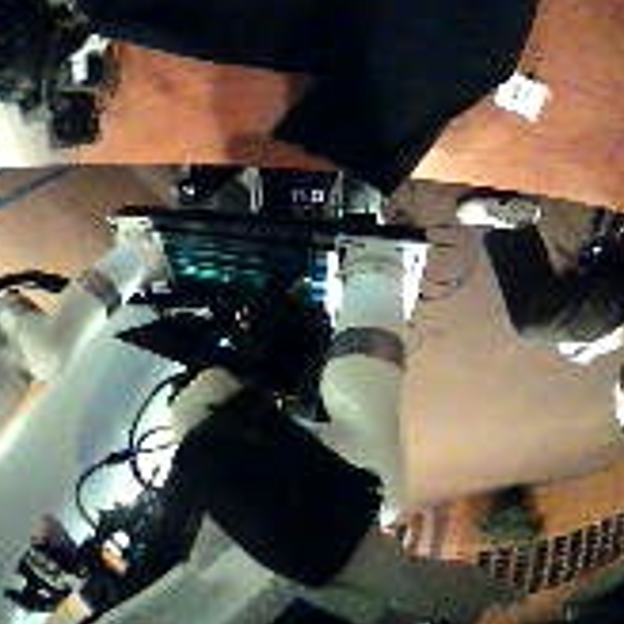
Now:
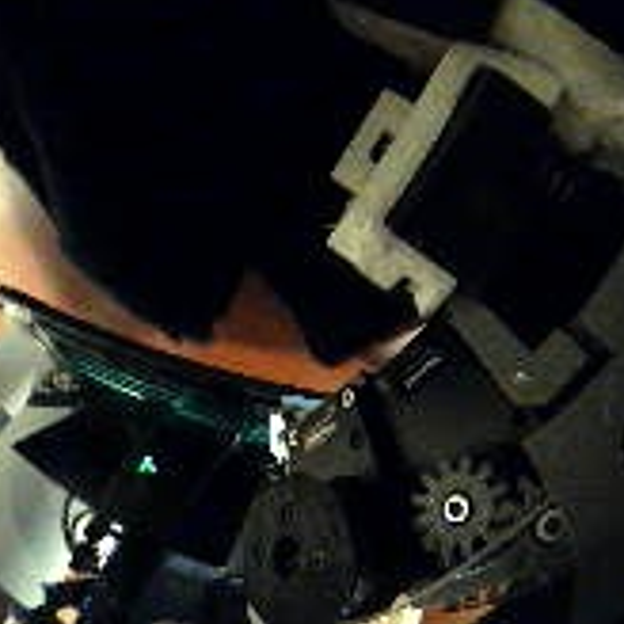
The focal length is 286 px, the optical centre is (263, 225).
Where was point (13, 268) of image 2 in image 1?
[192, 146]
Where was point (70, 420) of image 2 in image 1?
[160, 322]
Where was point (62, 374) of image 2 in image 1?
[159, 281]
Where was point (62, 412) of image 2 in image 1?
[153, 317]
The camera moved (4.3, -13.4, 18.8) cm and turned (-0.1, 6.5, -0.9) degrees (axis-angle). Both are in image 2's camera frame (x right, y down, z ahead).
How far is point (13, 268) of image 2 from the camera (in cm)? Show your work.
Match in image 1: (192, 146)
Lens distortion: too large to triangulate
Depth ≈ 15.8 cm
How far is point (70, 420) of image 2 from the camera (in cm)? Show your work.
Match in image 1: (160, 322)
Lens distortion: too large to triangulate
Depth ≈ 38.3 cm
